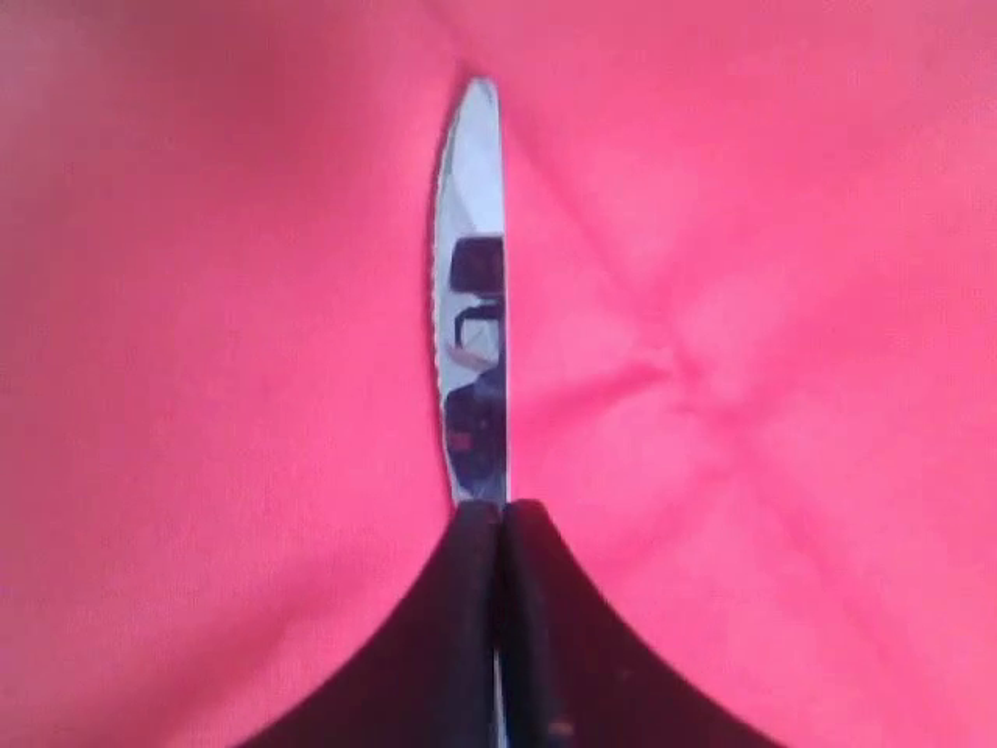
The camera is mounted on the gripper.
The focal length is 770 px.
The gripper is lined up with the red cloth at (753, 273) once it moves 5.4 cm to the right and 3.1 cm up.
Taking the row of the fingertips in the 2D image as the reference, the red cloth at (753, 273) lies above it.
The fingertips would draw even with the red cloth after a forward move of 5.7 cm.
